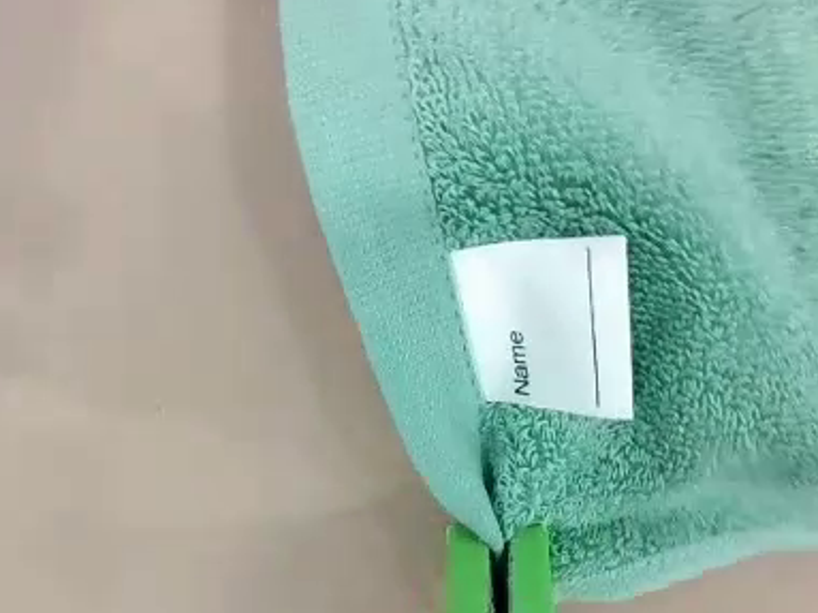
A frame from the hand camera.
Cropping away the half of the image without the part of the towel at (744, 182), which half would be kept, left or right? Answer: right
To make the centring error on the towel at (744, 182) worse, should the camera be rotated left or right? Answer: left
